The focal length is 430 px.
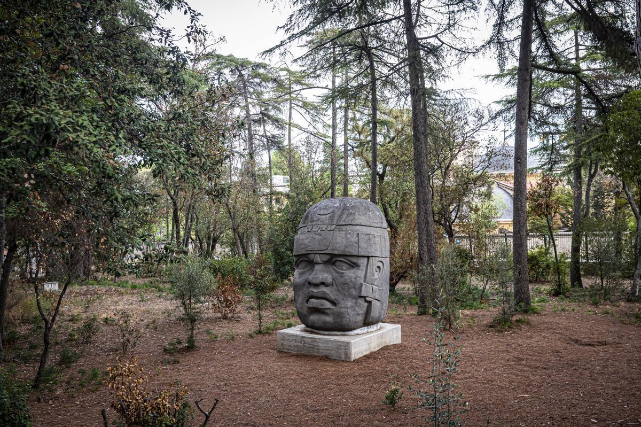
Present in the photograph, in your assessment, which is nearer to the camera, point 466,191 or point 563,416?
point 563,416

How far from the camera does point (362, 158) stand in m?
18.1

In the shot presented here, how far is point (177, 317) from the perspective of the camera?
10.7m

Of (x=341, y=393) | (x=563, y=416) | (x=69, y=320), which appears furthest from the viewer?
(x=69, y=320)

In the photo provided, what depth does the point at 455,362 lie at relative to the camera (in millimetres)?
3869

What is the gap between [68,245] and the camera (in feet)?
19.5

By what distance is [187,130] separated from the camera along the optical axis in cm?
541

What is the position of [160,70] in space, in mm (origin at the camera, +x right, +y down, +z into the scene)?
(-2411, -2149, 6543)

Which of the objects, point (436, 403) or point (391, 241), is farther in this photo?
point (391, 241)

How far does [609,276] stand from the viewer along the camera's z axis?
39.1ft

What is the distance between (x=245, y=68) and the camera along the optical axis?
2322cm

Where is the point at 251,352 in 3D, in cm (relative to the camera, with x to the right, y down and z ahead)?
(-121, 247, 768)

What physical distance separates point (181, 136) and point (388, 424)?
409 centimetres

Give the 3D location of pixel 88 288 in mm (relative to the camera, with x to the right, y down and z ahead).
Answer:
(-8454, 2730, 15852)

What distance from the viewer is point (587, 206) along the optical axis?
16531 mm

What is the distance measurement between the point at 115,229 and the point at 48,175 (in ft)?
3.38

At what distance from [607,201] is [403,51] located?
18.1 metres

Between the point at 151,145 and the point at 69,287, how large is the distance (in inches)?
526

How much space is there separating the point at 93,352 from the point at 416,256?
378 inches

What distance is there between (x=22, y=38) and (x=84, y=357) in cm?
532

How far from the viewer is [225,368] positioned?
6844 millimetres

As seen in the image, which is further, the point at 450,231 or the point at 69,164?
the point at 450,231

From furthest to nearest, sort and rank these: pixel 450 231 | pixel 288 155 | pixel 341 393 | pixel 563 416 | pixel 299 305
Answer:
pixel 288 155 → pixel 450 231 → pixel 299 305 → pixel 341 393 → pixel 563 416
